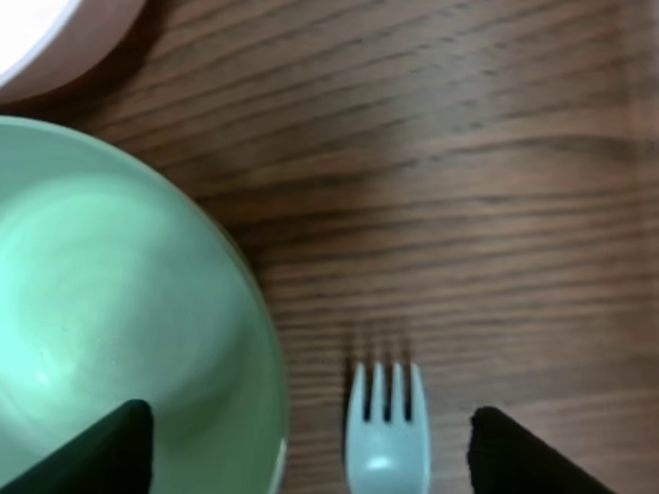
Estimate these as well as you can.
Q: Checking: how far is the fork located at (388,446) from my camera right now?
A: 0.146 m.
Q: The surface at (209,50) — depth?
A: 0.136 m.
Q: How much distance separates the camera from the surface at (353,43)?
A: 0.133 m.
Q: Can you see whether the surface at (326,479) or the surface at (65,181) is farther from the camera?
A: The surface at (326,479).
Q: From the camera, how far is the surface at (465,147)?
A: 0.137 m.
